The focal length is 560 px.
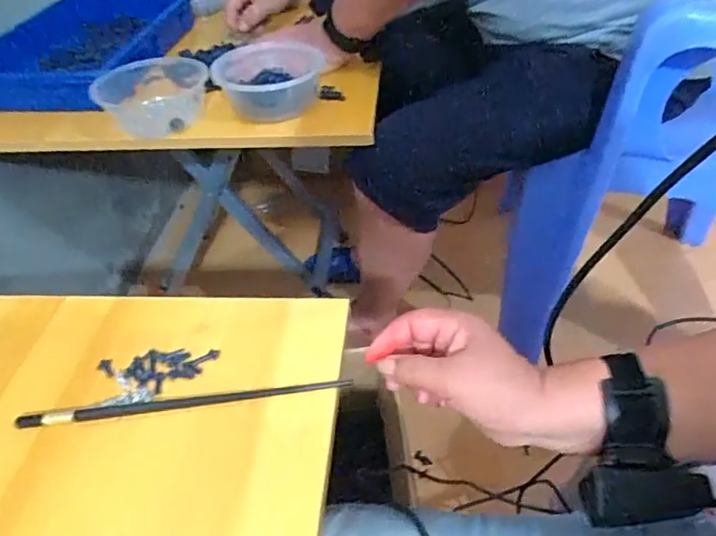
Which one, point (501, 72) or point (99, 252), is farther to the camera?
point (99, 252)

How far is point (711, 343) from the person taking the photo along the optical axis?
0.362m

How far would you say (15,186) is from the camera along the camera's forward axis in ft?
3.051

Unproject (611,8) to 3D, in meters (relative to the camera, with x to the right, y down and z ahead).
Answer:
(0.284, -0.291, 0.625)

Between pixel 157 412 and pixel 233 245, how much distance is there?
0.969 m

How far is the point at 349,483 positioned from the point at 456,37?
0.656 metres

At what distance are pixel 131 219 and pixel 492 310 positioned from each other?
759 millimetres

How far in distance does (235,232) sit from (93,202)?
0.340 m

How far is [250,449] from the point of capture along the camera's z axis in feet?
1.301

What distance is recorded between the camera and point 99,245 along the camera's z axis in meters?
1.108

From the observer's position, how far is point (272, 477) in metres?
0.394

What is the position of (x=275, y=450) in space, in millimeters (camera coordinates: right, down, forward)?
(-58, 130, 396)

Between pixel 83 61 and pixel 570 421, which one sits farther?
pixel 83 61

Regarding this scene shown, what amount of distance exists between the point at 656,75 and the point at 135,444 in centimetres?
59.3

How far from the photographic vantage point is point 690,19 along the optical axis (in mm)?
515

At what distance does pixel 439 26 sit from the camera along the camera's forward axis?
0.717 metres

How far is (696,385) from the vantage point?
0.361m

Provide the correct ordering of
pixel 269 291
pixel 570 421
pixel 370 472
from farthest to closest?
1. pixel 269 291
2. pixel 370 472
3. pixel 570 421

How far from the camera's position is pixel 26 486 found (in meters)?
0.364

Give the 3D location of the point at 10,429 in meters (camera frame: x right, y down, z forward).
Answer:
(-0.238, 0.110, 0.381)

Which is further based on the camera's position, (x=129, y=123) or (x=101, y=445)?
(x=129, y=123)

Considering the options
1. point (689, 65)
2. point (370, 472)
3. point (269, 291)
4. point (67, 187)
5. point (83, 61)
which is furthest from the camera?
point (269, 291)

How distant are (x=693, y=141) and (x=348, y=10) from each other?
474mm
